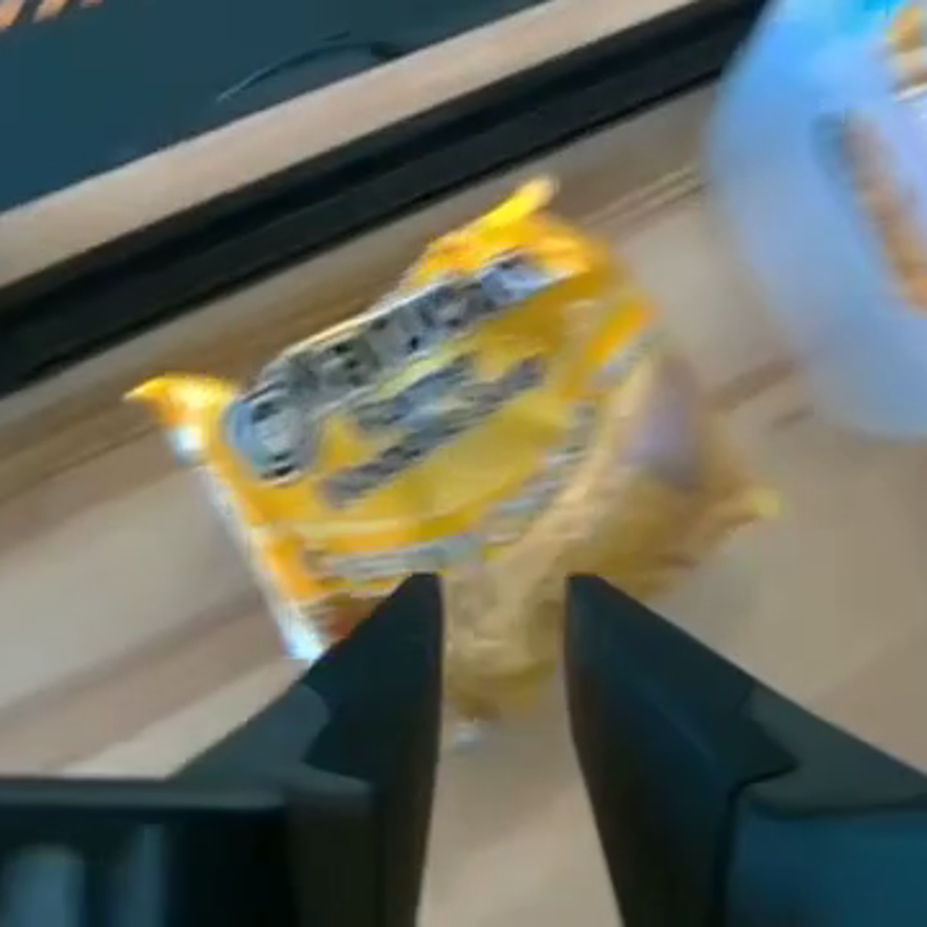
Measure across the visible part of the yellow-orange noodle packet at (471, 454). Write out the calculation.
Physical size ≈ 12.1 cm
Opposite edges: (264, 586), (664, 332)
Size in pixels = sqrt((664 - 264)^2 + (586 - 332)^2) = 474 px
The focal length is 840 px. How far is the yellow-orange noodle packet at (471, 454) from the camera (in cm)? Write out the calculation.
Depth = focal length * physical size / size in pixels = 840 * 12.1 / 474 = 21.4 cm
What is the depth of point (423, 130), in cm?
22.9
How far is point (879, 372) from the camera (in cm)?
23.4
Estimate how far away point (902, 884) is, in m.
0.04
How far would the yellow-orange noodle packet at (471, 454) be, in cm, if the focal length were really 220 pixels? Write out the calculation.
Depth = focal length * physical size / size in pixels = 220 * 12.1 / 474 = 5.6 cm
